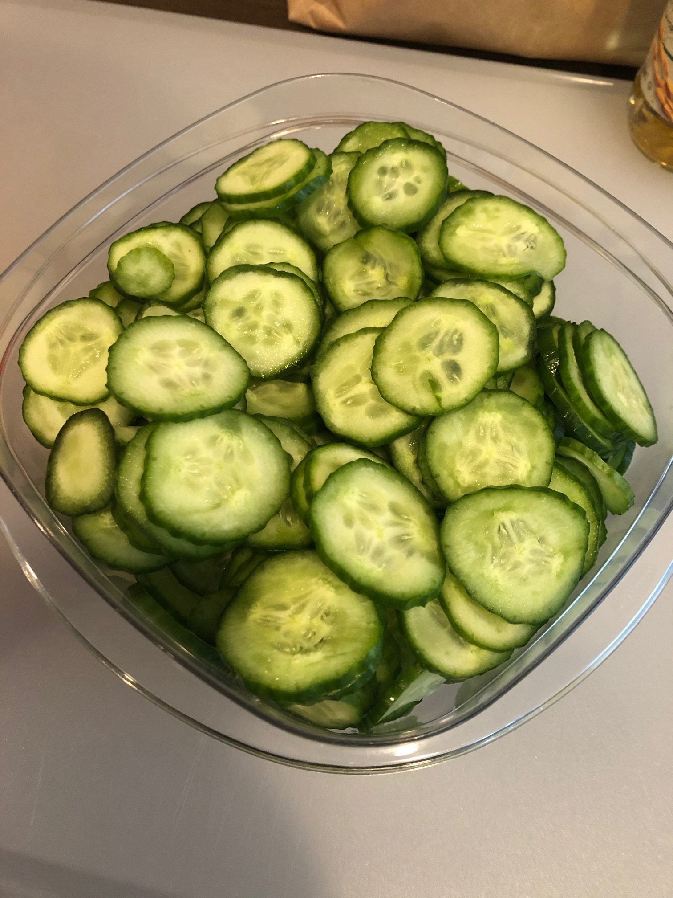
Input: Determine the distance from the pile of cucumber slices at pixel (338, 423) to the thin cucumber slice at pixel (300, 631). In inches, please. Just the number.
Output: 2.6
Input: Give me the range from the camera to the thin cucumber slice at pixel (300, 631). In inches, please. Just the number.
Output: 9.8
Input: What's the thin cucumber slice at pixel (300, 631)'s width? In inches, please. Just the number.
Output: 1.8
